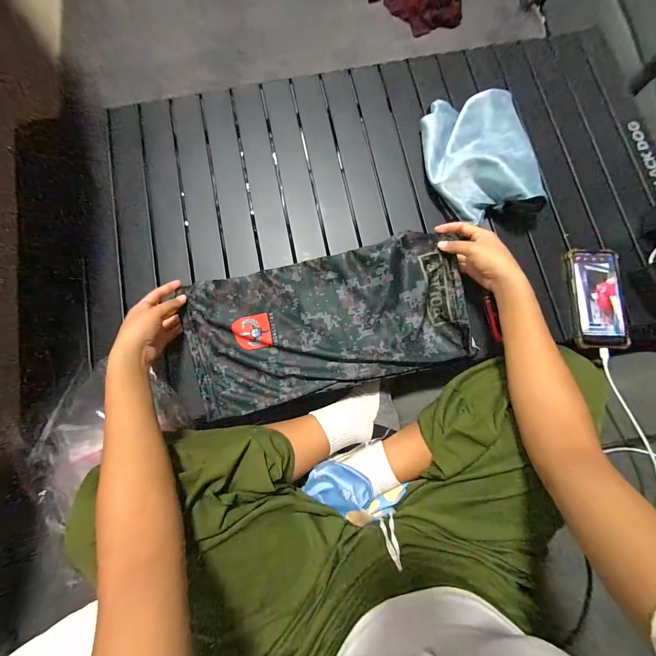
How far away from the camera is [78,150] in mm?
485

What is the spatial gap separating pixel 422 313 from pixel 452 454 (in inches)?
8.29

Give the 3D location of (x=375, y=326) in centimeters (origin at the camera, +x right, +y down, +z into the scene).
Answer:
(7.7, -0.2, 47.8)

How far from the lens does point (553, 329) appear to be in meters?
0.494

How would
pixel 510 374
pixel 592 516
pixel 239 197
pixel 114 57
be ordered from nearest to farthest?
1. pixel 592 516
2. pixel 510 374
3. pixel 239 197
4. pixel 114 57

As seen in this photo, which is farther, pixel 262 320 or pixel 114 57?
pixel 114 57

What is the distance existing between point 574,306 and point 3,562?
3.114 ft

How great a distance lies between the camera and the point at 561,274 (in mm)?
496

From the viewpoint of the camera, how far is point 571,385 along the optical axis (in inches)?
13.42

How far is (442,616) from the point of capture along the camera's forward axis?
29.6 cm

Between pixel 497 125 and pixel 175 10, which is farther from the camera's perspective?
pixel 175 10

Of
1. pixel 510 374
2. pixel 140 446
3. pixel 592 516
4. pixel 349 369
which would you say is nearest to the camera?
pixel 592 516

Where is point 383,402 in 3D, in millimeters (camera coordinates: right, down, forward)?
(97, 132, 522)

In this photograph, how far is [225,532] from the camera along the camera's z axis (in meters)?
0.344

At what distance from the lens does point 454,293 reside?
465 millimetres

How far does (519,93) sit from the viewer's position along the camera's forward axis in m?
0.554

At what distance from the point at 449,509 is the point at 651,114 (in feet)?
3.650

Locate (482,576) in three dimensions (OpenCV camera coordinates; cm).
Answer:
(18.7, 30.2, 36.3)

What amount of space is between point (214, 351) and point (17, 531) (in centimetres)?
38.6

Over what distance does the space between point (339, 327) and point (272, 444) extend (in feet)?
0.662

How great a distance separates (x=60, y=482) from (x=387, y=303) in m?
0.580

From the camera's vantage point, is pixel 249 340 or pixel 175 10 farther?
pixel 175 10

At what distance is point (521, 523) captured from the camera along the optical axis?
14.90 inches
